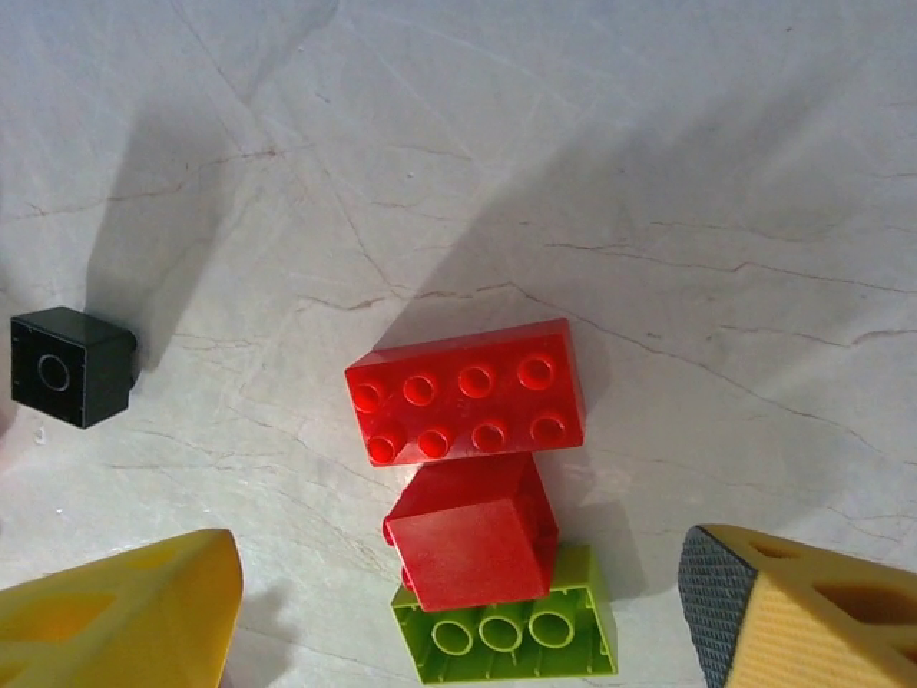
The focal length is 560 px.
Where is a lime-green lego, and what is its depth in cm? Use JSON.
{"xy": [555, 637], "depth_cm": 17.0}
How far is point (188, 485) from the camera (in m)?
0.216
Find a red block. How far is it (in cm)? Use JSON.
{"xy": [473, 526], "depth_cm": 15.2}
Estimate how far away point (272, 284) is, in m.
0.183
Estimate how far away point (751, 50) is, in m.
0.133
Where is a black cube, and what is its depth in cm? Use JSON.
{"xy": [72, 357], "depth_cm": 18.3}
